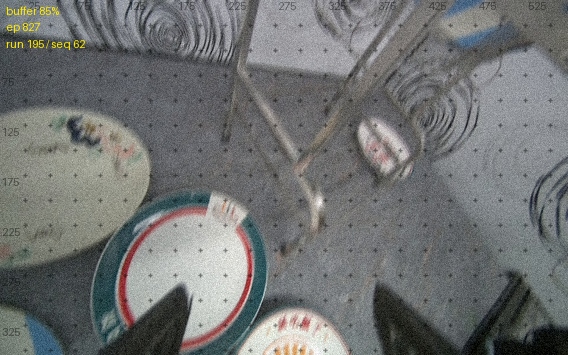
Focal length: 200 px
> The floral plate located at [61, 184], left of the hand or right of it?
I'm going with left.
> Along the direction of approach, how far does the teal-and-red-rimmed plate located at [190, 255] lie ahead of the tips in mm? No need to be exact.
About 146 millimeters, forward only.
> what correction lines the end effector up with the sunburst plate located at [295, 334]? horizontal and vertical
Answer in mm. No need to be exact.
I'd say 20 millimeters right and 224 millimeters down.
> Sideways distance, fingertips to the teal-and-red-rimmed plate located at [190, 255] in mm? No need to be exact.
126 millimeters left, more or less.
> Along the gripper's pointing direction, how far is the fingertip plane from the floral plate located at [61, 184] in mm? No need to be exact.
About 168 millimeters along the axis.
